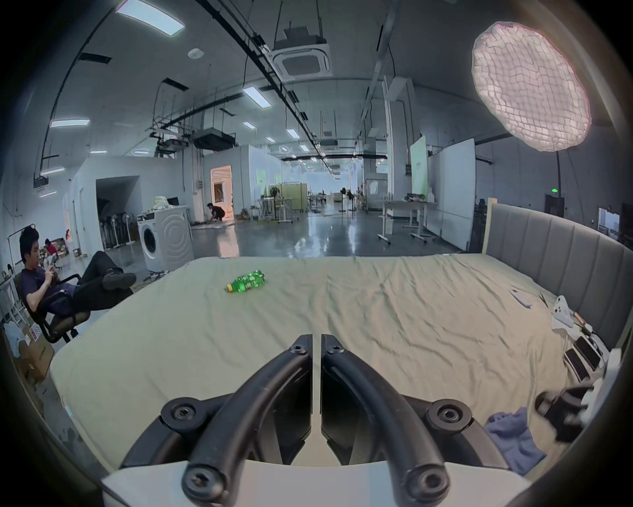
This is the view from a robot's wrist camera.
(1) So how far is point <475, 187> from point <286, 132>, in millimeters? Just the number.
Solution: 6987
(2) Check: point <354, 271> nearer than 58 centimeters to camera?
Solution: nope
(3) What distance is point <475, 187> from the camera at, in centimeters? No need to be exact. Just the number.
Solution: 193
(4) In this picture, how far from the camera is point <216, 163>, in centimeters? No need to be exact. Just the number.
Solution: 618
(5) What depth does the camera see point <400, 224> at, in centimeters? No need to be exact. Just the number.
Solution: 465
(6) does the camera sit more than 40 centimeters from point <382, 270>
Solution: yep
